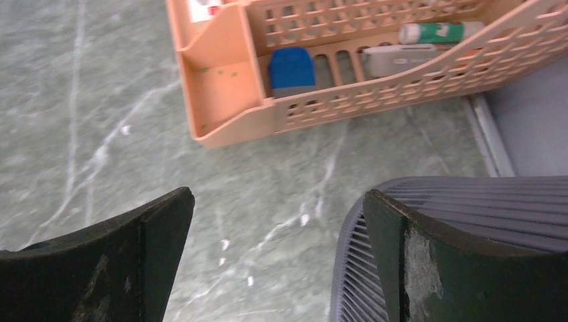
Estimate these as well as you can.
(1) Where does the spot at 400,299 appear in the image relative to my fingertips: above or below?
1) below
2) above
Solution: 1) below
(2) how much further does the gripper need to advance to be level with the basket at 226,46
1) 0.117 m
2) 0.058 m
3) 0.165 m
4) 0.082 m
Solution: 3) 0.165 m
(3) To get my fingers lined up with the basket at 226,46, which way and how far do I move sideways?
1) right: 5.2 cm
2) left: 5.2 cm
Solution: 2) left: 5.2 cm
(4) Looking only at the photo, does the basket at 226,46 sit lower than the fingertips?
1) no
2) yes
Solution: 1) no
